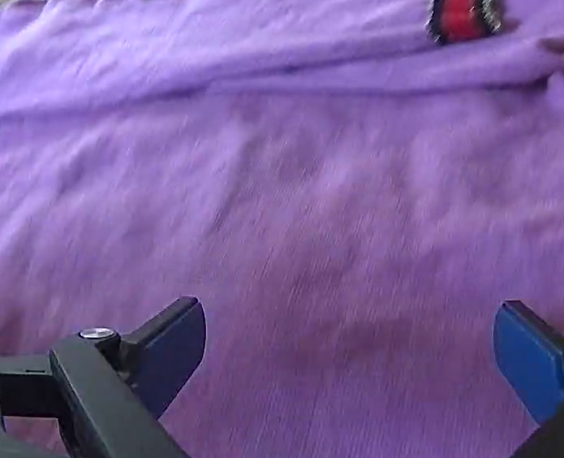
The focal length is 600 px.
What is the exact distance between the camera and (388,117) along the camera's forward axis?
254mm

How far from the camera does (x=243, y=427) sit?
0.165 m

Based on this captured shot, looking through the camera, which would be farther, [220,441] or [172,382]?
[220,441]

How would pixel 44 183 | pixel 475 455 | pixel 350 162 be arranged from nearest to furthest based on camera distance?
1. pixel 475 455
2. pixel 350 162
3. pixel 44 183

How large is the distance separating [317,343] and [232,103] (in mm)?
150

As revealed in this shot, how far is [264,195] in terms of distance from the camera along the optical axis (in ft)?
0.770

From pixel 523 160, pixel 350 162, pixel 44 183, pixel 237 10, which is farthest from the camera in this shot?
pixel 237 10

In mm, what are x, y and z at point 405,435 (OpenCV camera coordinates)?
(31, 55, 151)

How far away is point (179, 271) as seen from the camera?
0.216 m

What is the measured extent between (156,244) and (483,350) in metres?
0.127

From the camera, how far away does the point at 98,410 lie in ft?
0.244

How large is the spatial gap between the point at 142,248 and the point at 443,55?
0.162 meters

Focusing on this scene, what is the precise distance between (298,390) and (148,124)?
17.1 cm

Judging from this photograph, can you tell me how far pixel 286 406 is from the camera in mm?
167

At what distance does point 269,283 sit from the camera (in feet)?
0.660

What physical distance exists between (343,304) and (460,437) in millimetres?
58

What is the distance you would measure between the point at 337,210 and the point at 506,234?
2.42 inches

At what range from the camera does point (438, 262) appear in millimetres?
189

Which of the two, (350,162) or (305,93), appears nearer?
(350,162)

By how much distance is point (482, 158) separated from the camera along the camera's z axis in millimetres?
218

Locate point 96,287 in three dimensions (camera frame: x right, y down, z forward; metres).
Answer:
(-0.070, 0.023, 0.220)

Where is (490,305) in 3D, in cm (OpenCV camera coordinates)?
(6.1, 2.4, 17.2)
